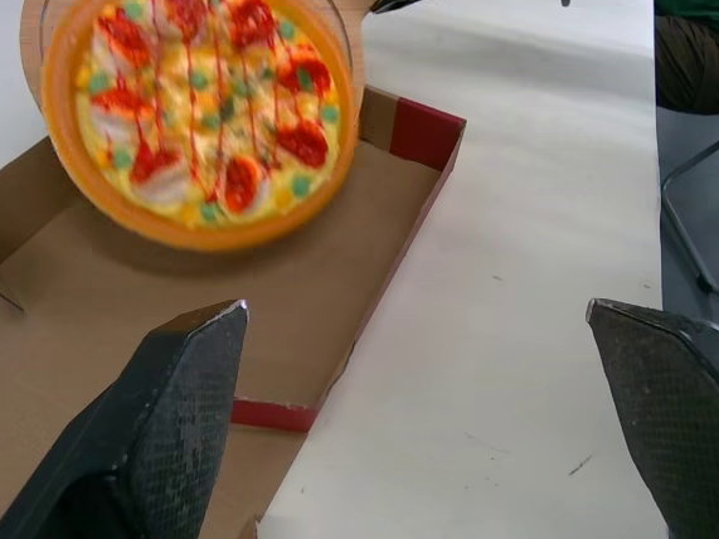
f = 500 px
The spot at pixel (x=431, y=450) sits 23.7 cm from the camera.
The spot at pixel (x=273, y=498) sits 22.1 cm from the camera.
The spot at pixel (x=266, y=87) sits 27.5 cm from the camera.
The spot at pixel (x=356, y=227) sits 31.1 cm from the camera.
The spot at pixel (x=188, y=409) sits 7.2 cm from the camera.
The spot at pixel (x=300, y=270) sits 29.1 cm from the camera.
